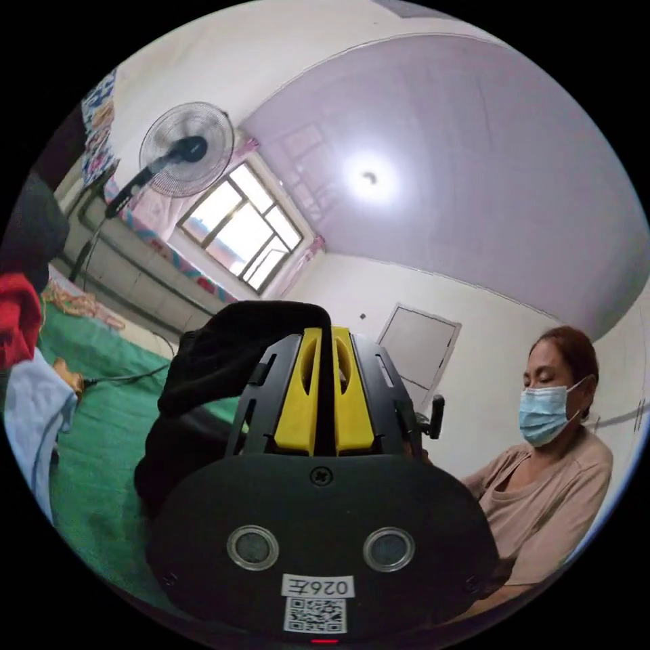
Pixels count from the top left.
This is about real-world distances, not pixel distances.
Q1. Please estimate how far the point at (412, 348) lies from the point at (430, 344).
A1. 33.0 cm

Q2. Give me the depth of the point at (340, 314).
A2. 399.7 cm

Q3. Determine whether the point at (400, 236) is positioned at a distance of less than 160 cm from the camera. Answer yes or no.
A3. No

